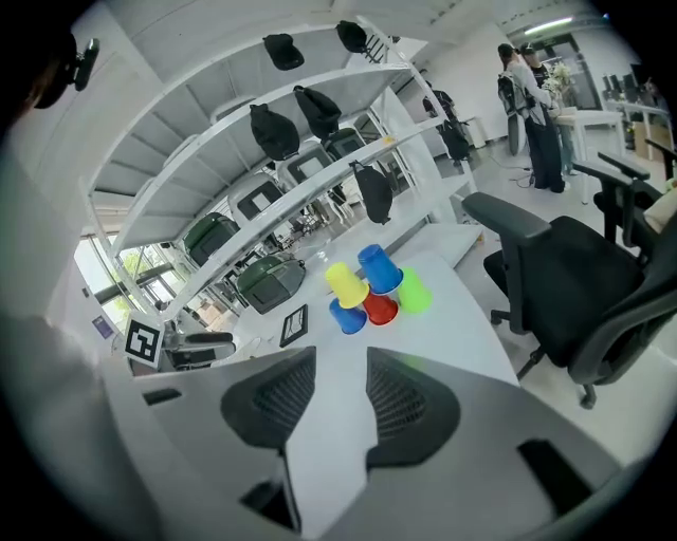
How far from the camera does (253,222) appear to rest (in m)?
0.537

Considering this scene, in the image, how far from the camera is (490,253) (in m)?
0.962

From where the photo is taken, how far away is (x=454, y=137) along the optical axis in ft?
2.365

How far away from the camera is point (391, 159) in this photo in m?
1.624

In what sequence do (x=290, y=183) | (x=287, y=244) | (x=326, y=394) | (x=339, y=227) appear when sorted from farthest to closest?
(x=287, y=244)
(x=339, y=227)
(x=290, y=183)
(x=326, y=394)

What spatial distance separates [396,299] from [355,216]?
3.642 meters

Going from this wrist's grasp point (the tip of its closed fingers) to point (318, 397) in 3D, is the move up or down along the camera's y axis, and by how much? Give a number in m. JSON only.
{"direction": "down", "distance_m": 0.208}

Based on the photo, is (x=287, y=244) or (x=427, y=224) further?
(x=287, y=244)

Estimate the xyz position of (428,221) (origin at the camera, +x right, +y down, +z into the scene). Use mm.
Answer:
(921, -506, 1553)

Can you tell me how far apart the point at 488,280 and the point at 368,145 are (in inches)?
41.84

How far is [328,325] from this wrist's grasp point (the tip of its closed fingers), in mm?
351

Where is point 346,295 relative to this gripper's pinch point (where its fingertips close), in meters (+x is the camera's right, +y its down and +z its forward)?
(0.014, 0.000, 0.203)

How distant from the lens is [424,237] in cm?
137.7

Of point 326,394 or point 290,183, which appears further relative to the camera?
point 290,183

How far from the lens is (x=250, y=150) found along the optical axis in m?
0.727

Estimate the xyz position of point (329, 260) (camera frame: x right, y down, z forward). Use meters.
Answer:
(-0.078, -0.046, 0.915)

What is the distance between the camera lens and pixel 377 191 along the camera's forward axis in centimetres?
58.5

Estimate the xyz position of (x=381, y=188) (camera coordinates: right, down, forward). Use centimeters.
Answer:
(15.2, -31.8, 58.6)

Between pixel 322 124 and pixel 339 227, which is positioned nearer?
pixel 322 124

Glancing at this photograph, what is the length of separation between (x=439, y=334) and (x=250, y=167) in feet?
4.401

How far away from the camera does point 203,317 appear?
11.595ft

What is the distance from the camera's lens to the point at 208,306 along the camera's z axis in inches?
145.96

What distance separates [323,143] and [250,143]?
414 mm

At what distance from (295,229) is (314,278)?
435.1 cm

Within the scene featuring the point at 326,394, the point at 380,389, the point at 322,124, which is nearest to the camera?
the point at 380,389

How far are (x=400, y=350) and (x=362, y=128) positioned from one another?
5.224 meters

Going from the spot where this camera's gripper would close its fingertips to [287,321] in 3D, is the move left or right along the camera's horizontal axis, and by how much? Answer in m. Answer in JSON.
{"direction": "left", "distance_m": 0.211}
